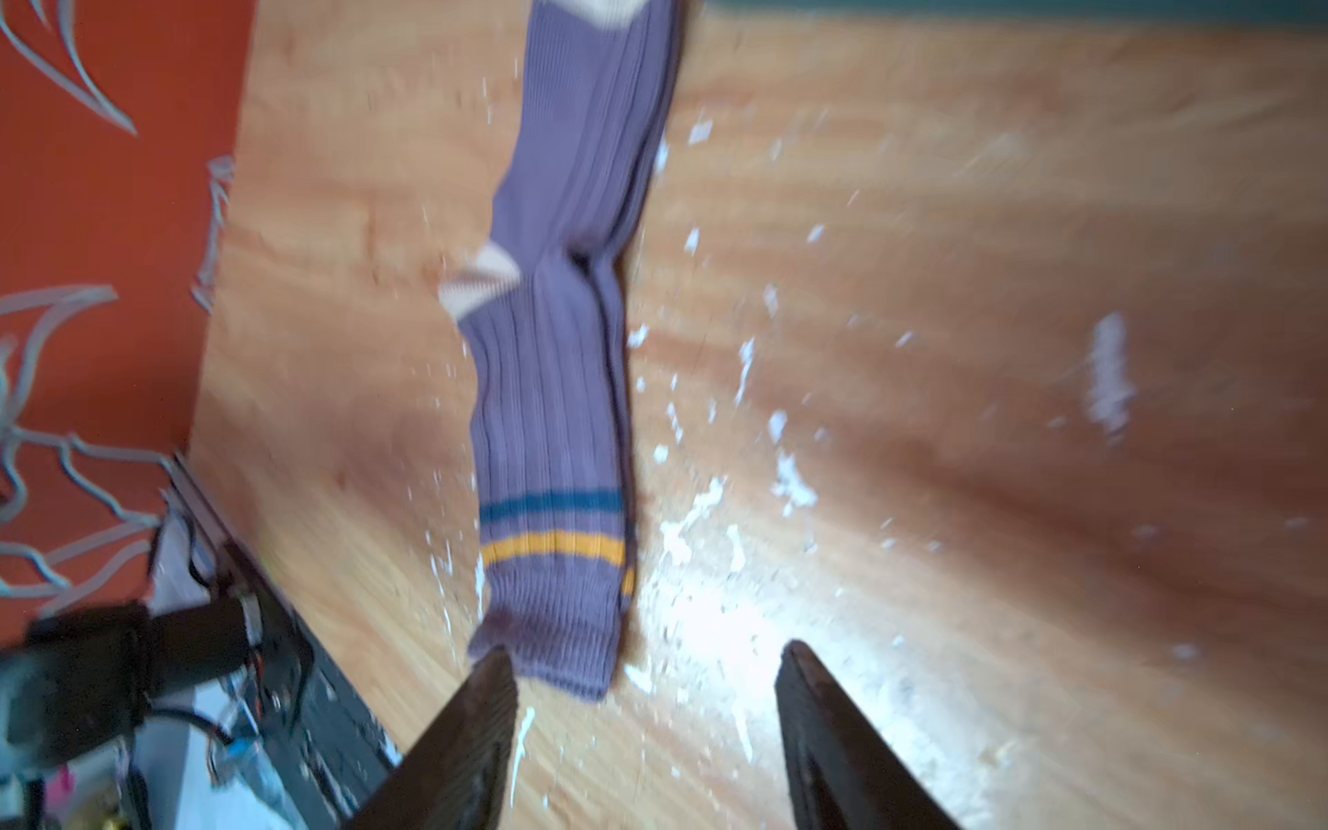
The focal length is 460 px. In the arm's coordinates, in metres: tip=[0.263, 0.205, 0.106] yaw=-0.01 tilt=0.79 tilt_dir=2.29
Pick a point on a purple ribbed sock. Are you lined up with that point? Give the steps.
Purple ribbed sock: pixel (532, 303)
Spot straight below the gripper: (780, 569)
Gap right in the image ≈ -0.117 m
Gap up in the image ≈ 0.109 m
Image right, in the arm's axes = (cos(yaw), sin(yaw)) = (cos(-0.01), sin(-0.01)) = (1.000, -0.010)
Image up, in the arm's axes = (-sin(yaw), cos(yaw)) = (0.010, 1.000)
Move = gap right × image right + gap up × image up = -0.117 × (1.000, -0.010) + 0.109 × (0.010, 1.000) = (-0.116, 0.110) m
Goal = tip + move = (0.263, 0.205) + (-0.116, 0.110) = (0.147, 0.315) m
Length of the move = √((-0.116)² + 0.110²) = 0.160 m
Lined up (within 0.02 m)? 0.160 ≥ 0.02, so no
